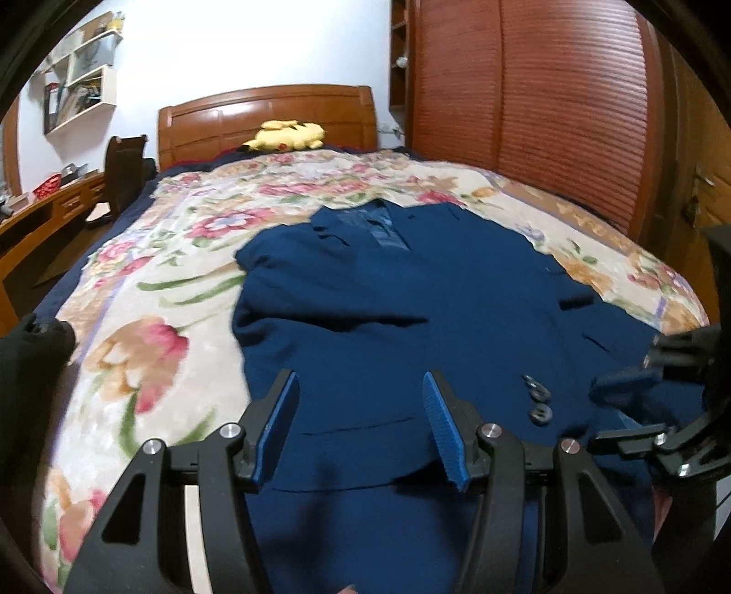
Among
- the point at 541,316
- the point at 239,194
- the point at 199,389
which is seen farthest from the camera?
the point at 239,194

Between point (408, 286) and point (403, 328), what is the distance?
79mm

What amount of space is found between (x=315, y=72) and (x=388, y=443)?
208.6 centimetres

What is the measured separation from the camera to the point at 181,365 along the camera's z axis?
223mm

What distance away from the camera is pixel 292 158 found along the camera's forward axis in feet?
4.316

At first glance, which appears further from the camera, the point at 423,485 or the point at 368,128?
the point at 368,128

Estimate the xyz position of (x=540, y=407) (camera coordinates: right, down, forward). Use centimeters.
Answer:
(10.2, 6.0, 13.1)

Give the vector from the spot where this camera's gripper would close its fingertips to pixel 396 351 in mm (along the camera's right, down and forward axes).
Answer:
(27, 5, 100)

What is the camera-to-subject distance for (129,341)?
0.242m

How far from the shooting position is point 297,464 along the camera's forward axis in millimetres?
145

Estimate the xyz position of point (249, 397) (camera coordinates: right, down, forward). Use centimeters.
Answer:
(-9.1, 7.4, 20.1)

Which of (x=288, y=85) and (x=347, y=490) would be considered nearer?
(x=347, y=490)

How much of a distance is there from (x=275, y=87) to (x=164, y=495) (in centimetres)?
199.9

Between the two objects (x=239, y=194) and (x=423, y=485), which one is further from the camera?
(x=239, y=194)

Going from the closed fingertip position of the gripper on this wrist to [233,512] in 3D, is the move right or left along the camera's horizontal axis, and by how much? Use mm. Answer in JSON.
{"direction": "left", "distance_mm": 28}

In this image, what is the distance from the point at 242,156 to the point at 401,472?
1.576 meters

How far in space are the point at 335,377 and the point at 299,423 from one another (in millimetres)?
47

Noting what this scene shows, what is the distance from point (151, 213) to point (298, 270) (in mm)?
859

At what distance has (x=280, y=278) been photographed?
26.7 cm

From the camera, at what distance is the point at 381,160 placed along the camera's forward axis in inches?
52.04

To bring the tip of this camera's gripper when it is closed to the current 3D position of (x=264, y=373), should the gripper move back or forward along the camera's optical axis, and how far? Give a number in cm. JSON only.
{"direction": "forward", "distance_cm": 8.1}

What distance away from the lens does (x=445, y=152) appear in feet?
4.292

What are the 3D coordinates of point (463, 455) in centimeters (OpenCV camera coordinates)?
(2.7, 4.1, 6.5)

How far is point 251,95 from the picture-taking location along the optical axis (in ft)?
4.278

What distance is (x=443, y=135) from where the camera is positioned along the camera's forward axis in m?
1.280

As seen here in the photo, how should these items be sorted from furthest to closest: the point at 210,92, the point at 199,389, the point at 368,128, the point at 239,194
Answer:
the point at 368,128, the point at 210,92, the point at 239,194, the point at 199,389

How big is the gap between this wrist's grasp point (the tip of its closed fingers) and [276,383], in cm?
4.5
